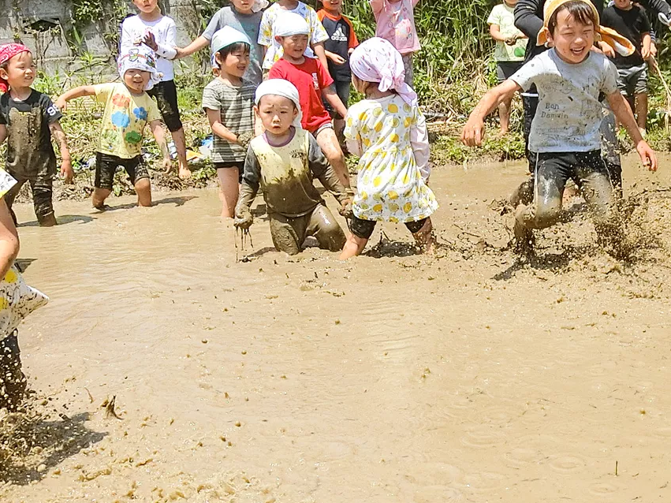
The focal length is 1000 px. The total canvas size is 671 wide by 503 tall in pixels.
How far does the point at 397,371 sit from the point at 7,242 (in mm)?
1706

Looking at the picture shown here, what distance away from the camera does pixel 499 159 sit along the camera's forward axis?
31.5 ft

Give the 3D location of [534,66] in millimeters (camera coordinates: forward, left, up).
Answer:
(5590, -1117, 1036)

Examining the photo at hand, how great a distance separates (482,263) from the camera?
586 centimetres

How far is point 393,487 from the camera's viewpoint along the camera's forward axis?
3.22 meters

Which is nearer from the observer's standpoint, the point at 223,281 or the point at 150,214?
the point at 223,281

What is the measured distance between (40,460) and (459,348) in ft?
6.07

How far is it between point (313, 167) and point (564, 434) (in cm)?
324

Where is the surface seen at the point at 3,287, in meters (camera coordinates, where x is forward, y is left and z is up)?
(3.55, 1.19, -0.13)

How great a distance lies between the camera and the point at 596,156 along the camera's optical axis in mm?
5722

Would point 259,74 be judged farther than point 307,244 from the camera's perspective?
Yes

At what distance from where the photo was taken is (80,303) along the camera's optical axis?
18.6 feet

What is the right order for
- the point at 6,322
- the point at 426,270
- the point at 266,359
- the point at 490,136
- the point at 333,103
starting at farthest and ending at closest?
the point at 490,136 → the point at 333,103 → the point at 426,270 → the point at 266,359 → the point at 6,322

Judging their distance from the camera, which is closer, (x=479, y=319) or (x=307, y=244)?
(x=479, y=319)

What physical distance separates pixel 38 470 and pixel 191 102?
28.7 ft

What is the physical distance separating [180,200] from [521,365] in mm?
5066

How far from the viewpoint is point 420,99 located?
455 inches

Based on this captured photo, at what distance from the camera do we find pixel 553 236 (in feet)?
21.0

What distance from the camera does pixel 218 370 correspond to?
173 inches

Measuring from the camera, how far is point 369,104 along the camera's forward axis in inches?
239

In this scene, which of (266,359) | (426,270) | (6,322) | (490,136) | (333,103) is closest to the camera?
(6,322)

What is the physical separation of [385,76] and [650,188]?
111 inches

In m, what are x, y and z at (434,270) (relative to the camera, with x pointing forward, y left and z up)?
(5.76, -0.57, -0.11)
